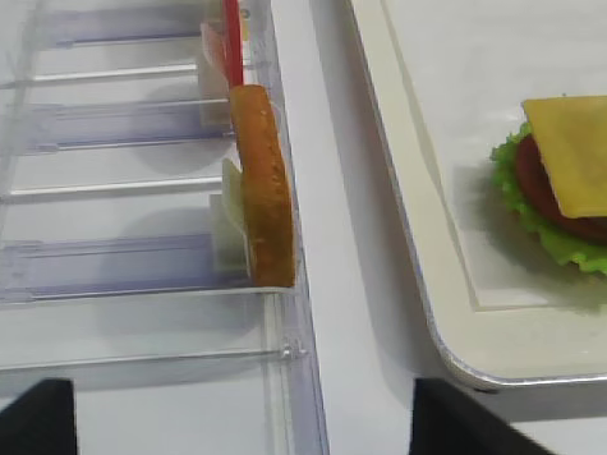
The axial distance from the jaws to the cheese near (593, 170) is 20.0 cm.
Pointing the fingers straight at the cheese near (593, 170) calls for a shift of 17.2 cm right and 0.7 cm up.
